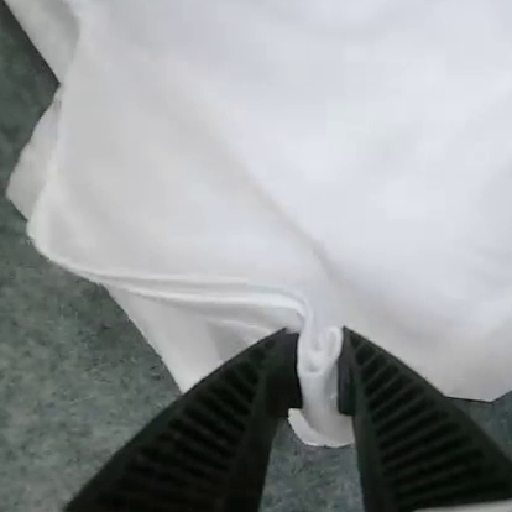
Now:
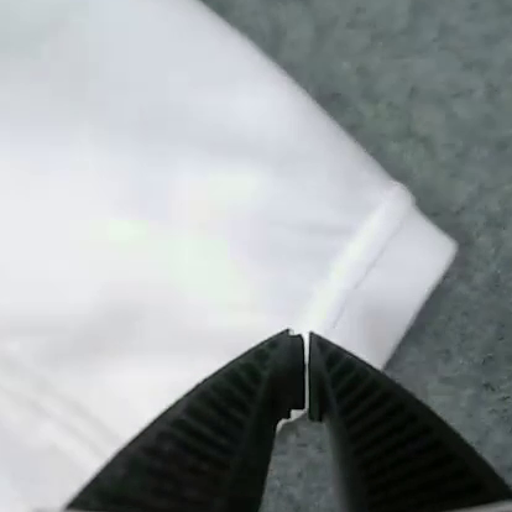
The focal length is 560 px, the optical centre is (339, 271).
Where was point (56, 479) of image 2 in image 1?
[326, 190]
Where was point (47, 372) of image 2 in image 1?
[352, 86]
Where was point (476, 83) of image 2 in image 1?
out of view
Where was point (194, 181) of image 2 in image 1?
out of view
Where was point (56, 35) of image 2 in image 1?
out of view
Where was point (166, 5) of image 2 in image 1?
out of view
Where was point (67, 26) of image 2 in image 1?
out of view
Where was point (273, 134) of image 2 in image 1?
out of view
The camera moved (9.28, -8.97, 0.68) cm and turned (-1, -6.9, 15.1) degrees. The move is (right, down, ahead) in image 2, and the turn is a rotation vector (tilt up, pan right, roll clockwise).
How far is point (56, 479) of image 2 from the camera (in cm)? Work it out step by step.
Same point in image 1: (326, 190)
Lens distortion: small
With the camera's turn undone = (326, 190) rotated by (1, 6.9, -15.1) degrees = (371, 177)
Disparity in x = 371 - 56 = 315 px
Pixels from centre = 371 - 339 = 32 px
Depth = (focal length · move right - pixels from centre · move ahead) / disparity = (560 · 9.28 - 32 · 0.68) / 315 = (5196.8 - 21.76) / 315 = 5175.04 / 315 = 16.4 cm
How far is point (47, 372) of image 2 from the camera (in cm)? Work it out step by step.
Same point in image 1: (352, 86)
Lens distortion: small
With the camera's turn undone = (352, 86) rotated by (1, 6.9, -15.1) degrees = (369, 68)
Disparity in x = 369 - 47 = 322 px
Pixels from centre = 369 - 339 = 30 px
Depth = (focal length · move right - pixels from centre · move ahead) / disparity = (560 · 9.28 - 30 · 0.68) / 322 = (5196.8 - 20.4) / 322 = 5176.4 / 322 = 16.1 cm
